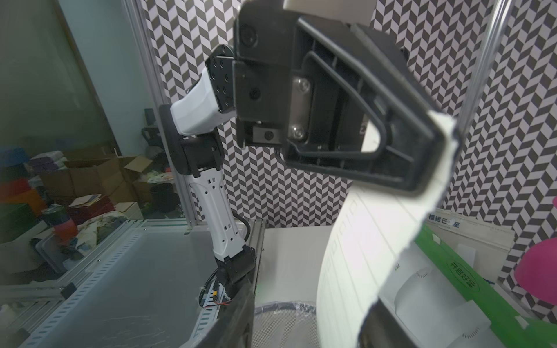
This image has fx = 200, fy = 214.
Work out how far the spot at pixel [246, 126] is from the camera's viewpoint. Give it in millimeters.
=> roughly 115mm
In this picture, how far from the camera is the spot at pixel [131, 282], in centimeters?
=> roughly 58.1cm
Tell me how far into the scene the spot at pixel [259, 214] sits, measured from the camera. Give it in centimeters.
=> roughly 79.5cm
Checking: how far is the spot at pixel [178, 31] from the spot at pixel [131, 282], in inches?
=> roughly 27.0in
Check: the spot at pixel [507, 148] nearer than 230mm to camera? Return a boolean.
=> false
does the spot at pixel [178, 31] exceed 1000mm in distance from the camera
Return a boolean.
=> false
